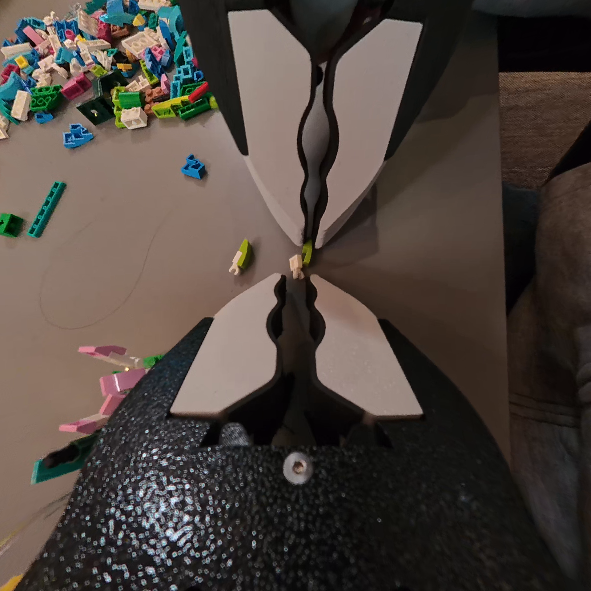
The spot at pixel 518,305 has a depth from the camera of 20.2 cm.
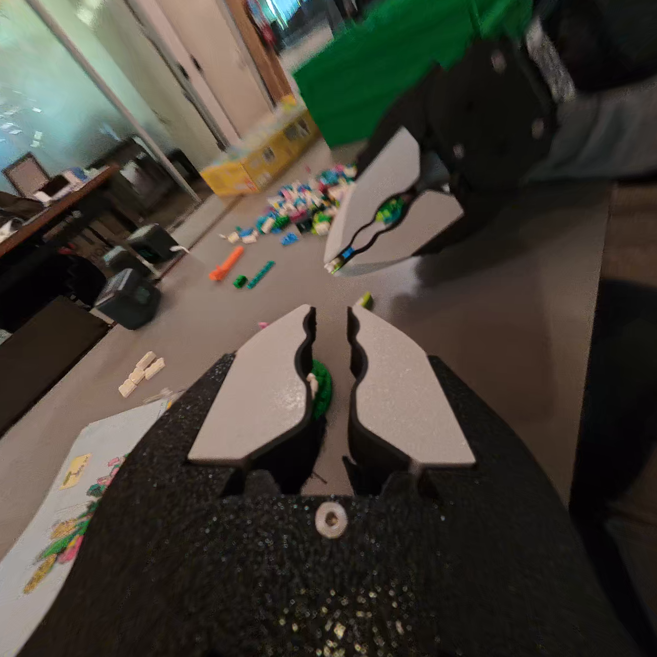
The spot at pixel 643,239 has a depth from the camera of 90.6 cm.
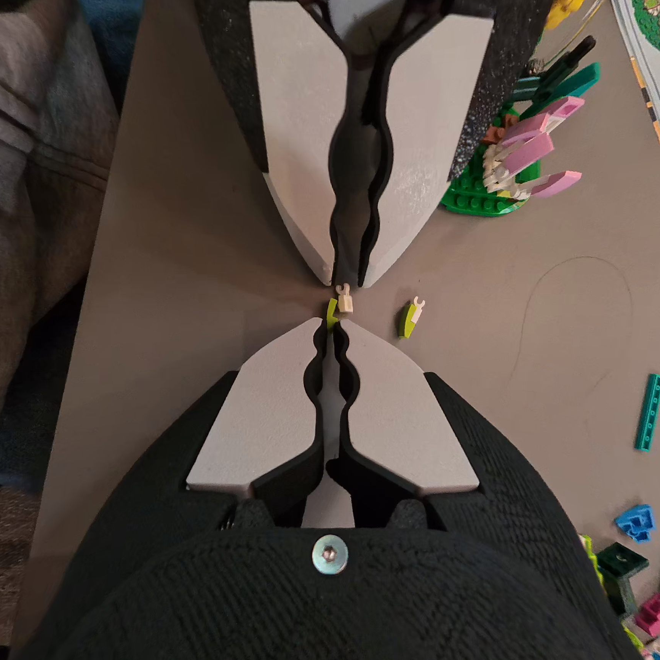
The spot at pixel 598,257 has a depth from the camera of 18.6 cm.
